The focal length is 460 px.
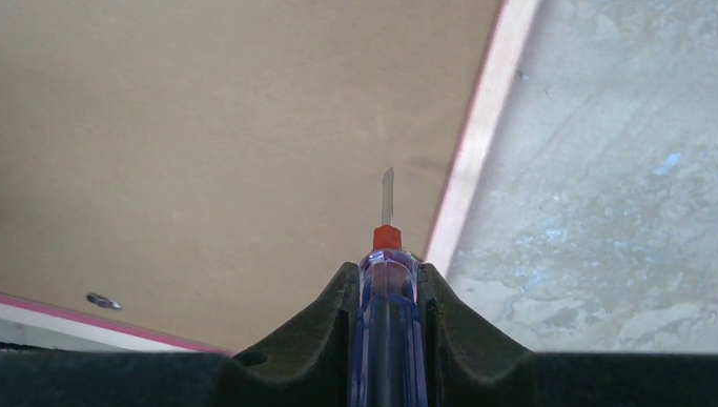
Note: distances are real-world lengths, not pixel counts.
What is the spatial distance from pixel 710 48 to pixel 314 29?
194 millimetres

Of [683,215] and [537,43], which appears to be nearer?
[537,43]

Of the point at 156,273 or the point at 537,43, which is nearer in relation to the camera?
the point at 537,43

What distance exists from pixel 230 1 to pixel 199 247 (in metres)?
0.145

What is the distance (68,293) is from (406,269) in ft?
0.944

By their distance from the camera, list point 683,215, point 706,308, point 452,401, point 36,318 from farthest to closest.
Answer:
point 36,318 > point 706,308 > point 683,215 > point 452,401

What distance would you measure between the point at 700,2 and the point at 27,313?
468 millimetres

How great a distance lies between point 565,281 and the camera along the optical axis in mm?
274

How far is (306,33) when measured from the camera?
233 mm

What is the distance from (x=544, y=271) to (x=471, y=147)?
0.305ft

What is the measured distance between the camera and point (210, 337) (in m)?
0.323

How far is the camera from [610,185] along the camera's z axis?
246 millimetres

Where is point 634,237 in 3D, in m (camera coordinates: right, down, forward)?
(0.162, 0.020, 0.255)

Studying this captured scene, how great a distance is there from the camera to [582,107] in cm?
23.2

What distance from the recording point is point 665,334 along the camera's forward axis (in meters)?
0.277

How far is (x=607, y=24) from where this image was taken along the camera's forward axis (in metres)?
0.216

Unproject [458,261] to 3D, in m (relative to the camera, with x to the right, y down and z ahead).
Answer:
(0.062, 0.036, 0.280)

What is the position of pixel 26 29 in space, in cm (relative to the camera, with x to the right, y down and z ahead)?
(-17.3, -9.1, 25.6)

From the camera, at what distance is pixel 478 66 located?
0.232m

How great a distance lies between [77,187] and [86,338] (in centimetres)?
13.5

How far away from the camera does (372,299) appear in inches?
5.16

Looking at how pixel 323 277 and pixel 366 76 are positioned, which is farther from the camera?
pixel 323 277

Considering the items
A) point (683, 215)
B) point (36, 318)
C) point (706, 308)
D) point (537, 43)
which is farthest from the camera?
point (36, 318)
